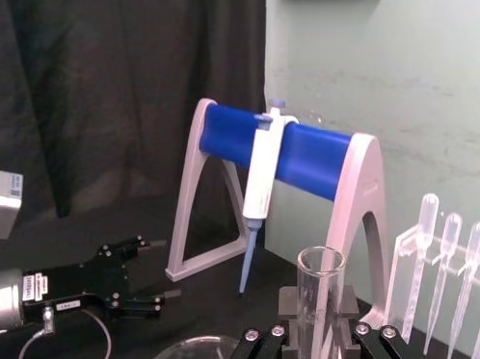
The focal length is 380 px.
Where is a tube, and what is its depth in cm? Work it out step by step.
Pixel: (321, 265)
Edges: (298, 311), (338, 311)
Span in pixels = 338 − 298 = 40 px
Physical span ≈ 1.5 cm
Depth = focal length × physical span / span in pixels = 380 × 1.5 / 40 = 14.2 cm
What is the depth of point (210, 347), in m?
0.323
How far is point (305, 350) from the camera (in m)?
0.140
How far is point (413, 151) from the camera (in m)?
0.772
